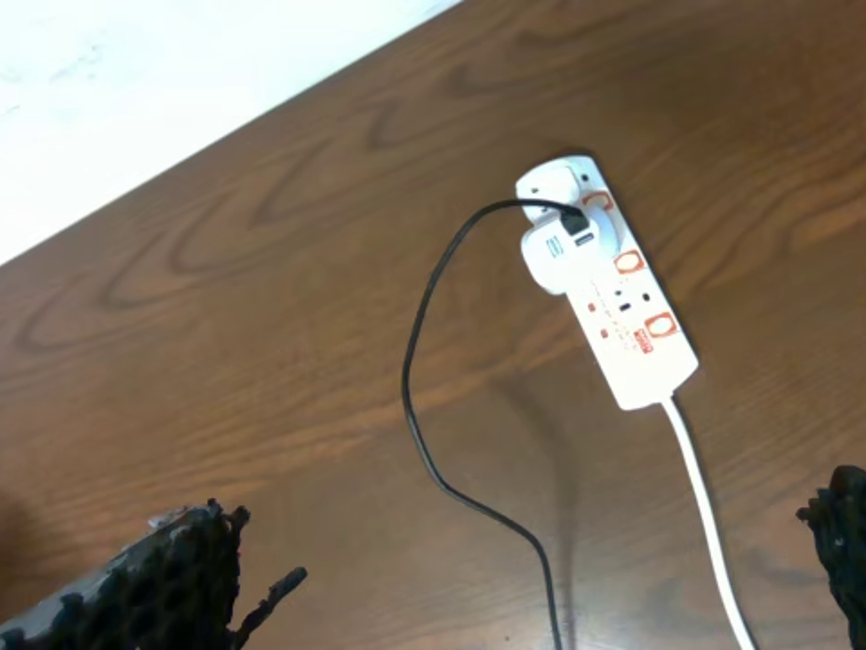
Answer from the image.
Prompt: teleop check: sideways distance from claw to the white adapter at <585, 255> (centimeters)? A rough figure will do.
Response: The side-to-side move that centers the gripper on the white adapter at <585, 255> is 6 centimeters to the right.

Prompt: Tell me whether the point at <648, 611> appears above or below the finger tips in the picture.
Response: In the picture, the point at <648, 611> is below the finger tips.

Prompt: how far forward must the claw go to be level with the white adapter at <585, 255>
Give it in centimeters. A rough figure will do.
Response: To be level with the white adapter at <585, 255>, the gripper must still advance 34 centimeters.

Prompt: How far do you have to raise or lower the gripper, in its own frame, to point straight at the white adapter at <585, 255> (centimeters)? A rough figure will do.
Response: The gripper's vertical error to the white adapter at <585, 255>, expressed in its own frame, is 6 centimeters down.

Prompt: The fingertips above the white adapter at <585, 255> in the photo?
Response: No.

